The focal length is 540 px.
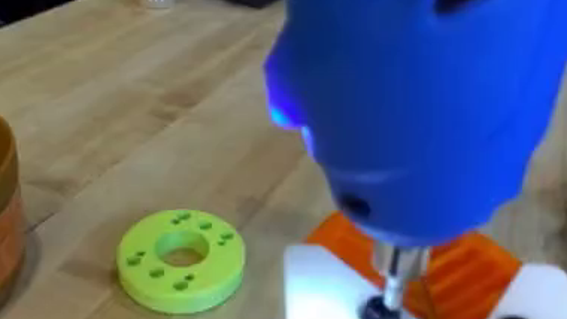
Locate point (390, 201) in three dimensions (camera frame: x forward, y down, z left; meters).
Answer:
(0.109, 0.008, -0.021)

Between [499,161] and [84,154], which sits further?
[84,154]

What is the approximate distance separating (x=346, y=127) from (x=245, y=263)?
315 millimetres

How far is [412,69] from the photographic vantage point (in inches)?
3.51

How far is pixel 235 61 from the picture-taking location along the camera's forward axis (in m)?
0.695

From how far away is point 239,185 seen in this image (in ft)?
1.576

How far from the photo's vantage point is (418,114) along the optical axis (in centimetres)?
9.4

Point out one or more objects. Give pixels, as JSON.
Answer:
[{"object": "screw", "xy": [382, 313]}]

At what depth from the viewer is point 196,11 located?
0.828 meters

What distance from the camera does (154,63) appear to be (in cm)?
66.7

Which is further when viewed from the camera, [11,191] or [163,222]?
[163,222]

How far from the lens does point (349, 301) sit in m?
0.095

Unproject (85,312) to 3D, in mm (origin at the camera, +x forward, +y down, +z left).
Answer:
(346, 100, 130)

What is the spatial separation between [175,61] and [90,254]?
0.344 m

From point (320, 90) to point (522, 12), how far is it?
0.034m

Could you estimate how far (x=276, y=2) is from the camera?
2.940ft

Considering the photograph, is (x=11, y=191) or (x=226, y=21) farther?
(x=226, y=21)

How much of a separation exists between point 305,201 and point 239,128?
13.0 centimetres
